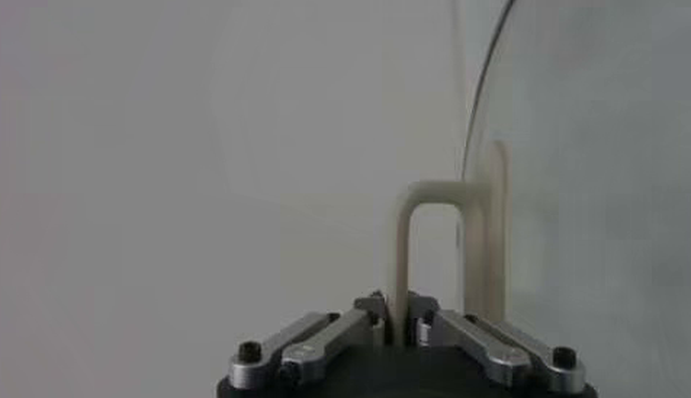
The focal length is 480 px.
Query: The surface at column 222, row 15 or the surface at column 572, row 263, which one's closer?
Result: The surface at column 572, row 263.
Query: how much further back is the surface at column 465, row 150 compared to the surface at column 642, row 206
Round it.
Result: 29cm.
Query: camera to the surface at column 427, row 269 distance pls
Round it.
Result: 53cm.
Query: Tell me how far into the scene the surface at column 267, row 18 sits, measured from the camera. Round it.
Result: 53cm.
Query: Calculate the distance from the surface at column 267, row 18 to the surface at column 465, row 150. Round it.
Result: 27cm.
